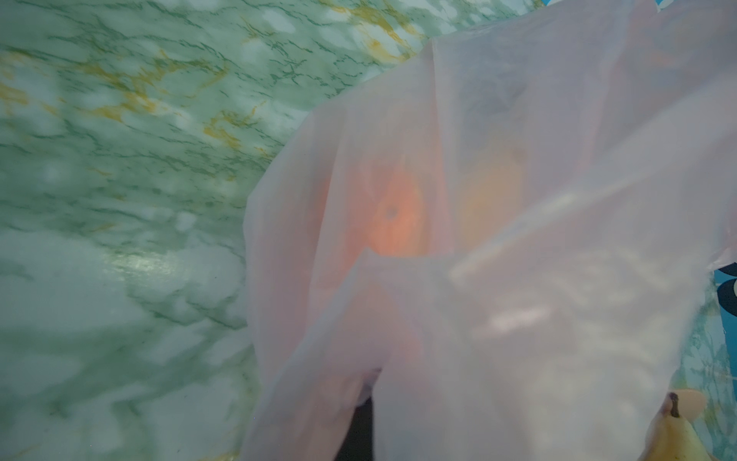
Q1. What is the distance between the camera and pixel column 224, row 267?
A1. 12.6 centimeters.

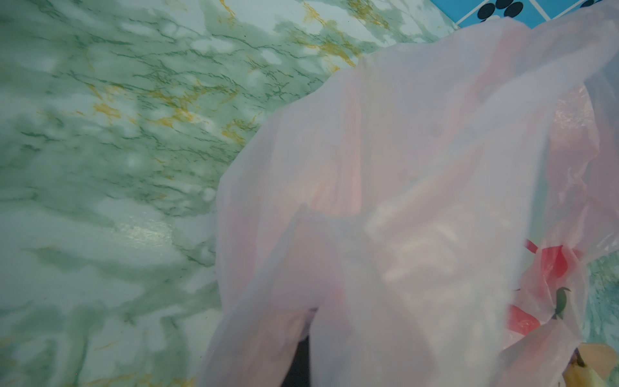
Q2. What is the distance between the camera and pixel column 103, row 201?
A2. 12.3 centimeters.

